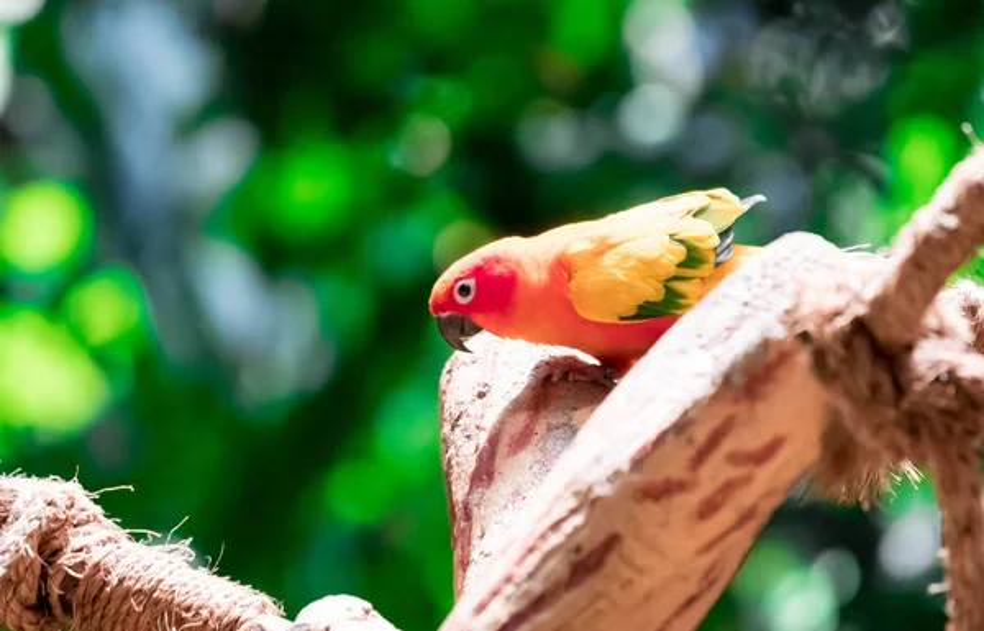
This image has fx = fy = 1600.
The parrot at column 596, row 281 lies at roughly 0.736 meters from the camera.
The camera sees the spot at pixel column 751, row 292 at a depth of 0.539 meters.
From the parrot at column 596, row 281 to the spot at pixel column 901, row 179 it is 0.426 meters.
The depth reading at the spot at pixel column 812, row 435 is 0.530 meters.
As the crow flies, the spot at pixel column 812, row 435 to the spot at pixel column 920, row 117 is 0.622 meters.
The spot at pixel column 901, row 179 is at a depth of 1.087 meters.
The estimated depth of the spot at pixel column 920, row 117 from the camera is 1.097 meters.
